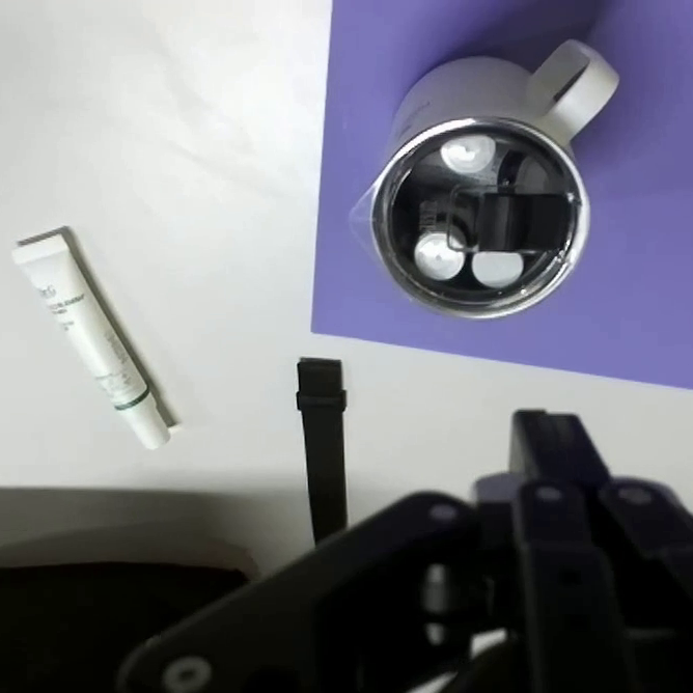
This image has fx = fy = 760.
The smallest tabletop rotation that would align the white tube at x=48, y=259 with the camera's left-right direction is 63°.
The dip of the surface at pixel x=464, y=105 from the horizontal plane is 89°.
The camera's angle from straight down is 34°.
